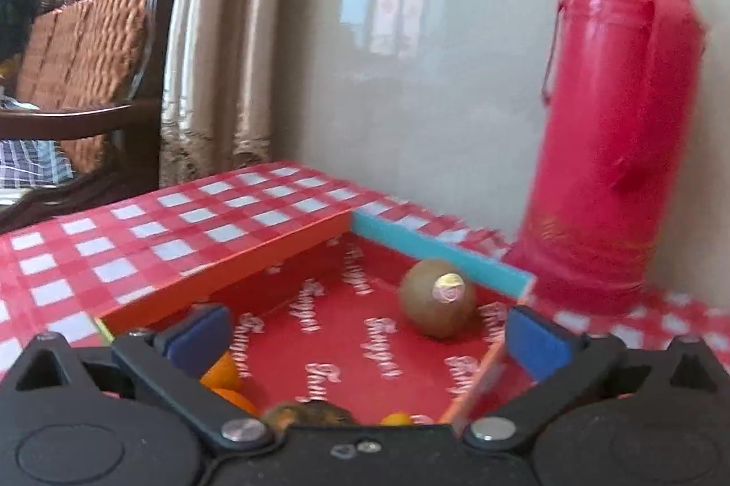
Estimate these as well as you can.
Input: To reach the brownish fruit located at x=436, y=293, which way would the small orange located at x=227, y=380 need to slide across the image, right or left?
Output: Right.
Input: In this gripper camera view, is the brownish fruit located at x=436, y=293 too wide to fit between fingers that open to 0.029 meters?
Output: Yes.
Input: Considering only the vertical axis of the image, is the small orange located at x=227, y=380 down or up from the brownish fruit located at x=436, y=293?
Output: Down.
